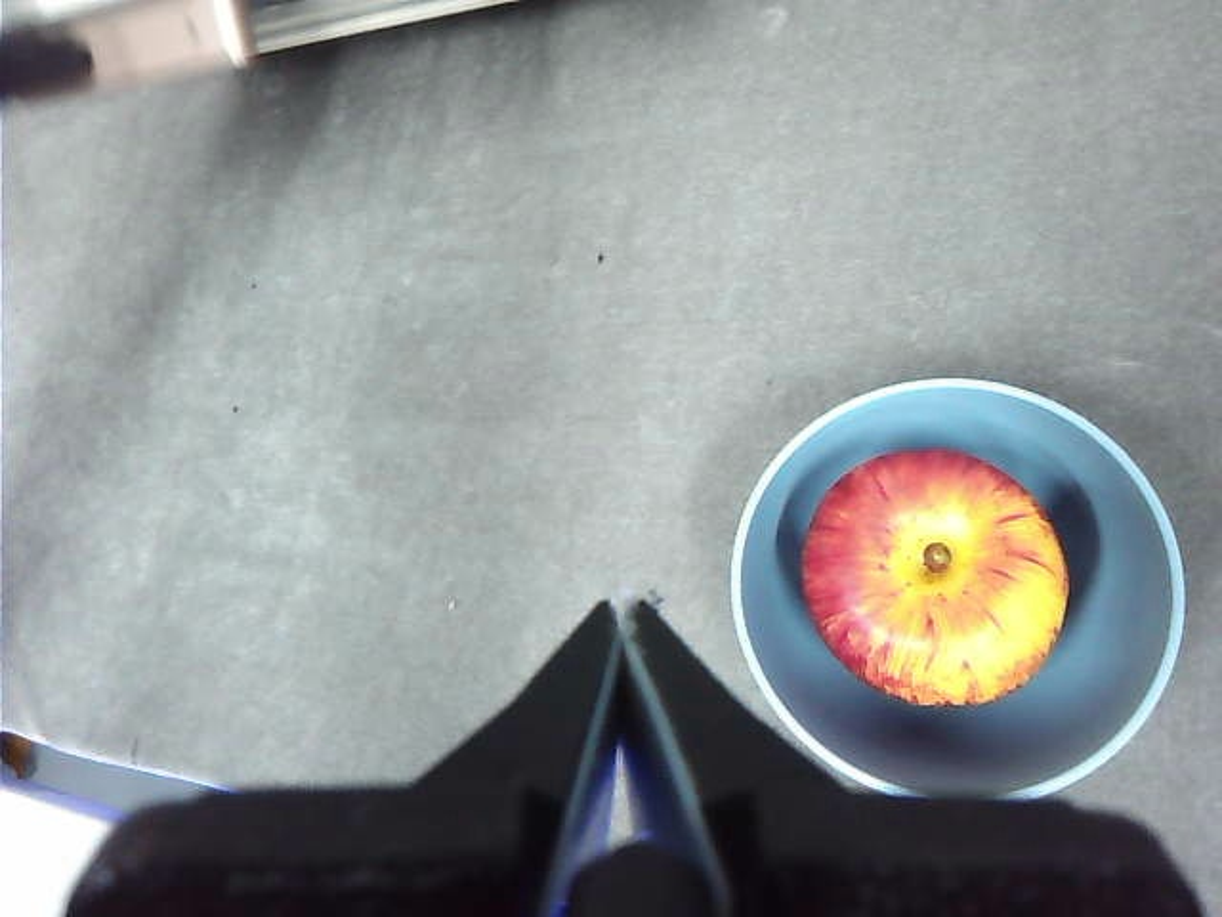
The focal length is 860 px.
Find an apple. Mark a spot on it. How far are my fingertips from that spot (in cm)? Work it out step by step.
Where the fingertips would meet: pixel (625, 621), depth ≈ 13.4 cm
Apple: pixel (936, 577), depth ≈ 24.1 cm
Forward = object depth - fingertip depth = 24.1 - 13.4 = 10.7 cm
Right of the fingertips ≈ 8.7 cm
Down from the fingertips ≈ 0.8 cm
Distance = √(forward² + right² + down²) = √(10.7² + 8.7² + 0.8²) = 13.8 cm
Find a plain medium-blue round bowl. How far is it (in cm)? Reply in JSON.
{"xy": [1037, 740], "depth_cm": 25.0}
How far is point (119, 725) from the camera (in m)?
0.44
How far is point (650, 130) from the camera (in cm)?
40.0
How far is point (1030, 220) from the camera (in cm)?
32.0
